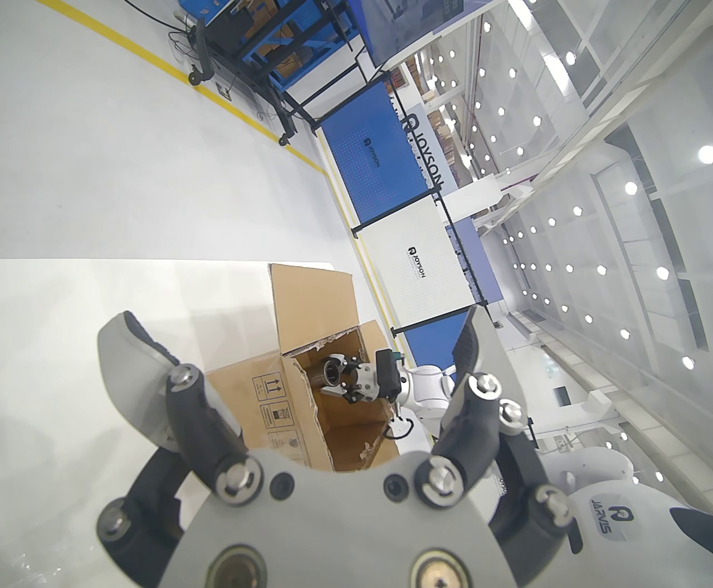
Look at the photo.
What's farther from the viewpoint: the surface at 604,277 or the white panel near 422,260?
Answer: surface at 604,277
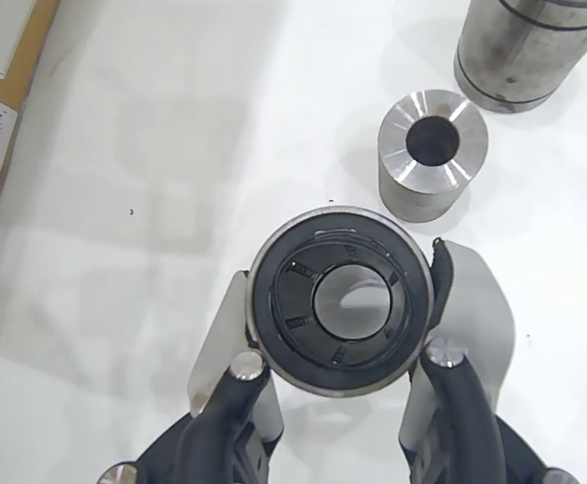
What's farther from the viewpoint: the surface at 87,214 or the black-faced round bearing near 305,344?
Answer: surface at 87,214
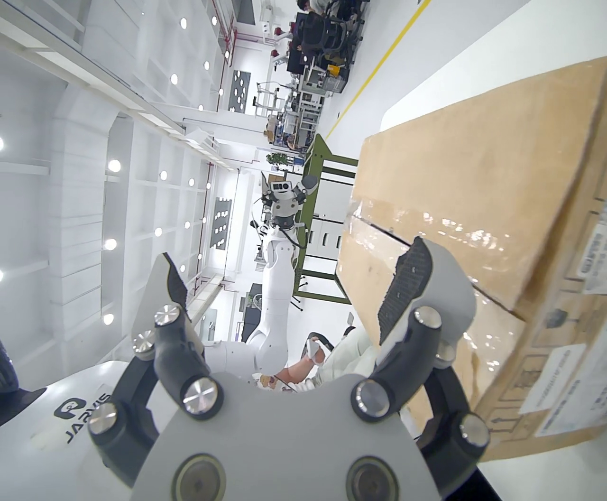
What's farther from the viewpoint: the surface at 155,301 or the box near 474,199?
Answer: box near 474,199
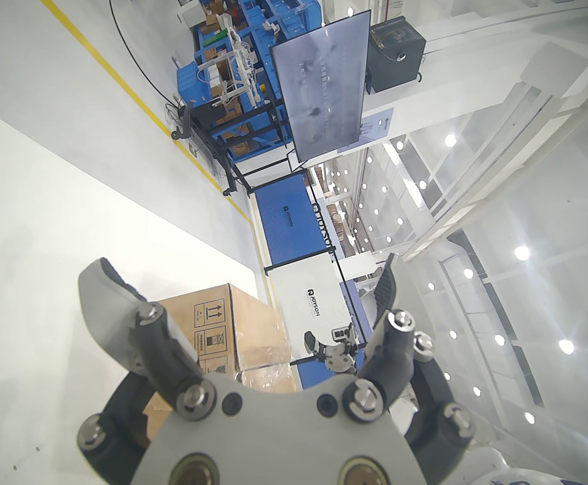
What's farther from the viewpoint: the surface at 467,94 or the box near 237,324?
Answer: surface at 467,94
